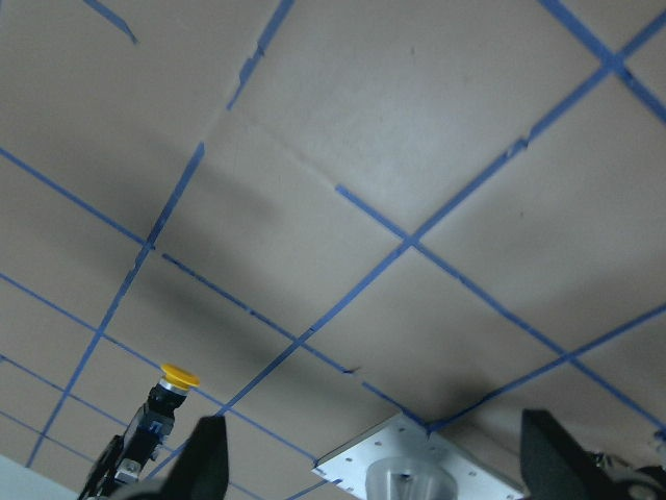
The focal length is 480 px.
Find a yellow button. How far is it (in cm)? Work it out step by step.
Position in the image: (177, 375)
Edges: (162, 369), (195, 386)
Size in the image = √((195 − 162)² + (386 − 369)²) = 37 px
True size ≈ 4.3 cm
Depth = focal length × true size ÷ size in the image = 480 × 4.3 ÷ 37 = 55.8 cm
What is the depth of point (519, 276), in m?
0.53
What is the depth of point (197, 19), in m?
0.44
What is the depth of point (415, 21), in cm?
40.1
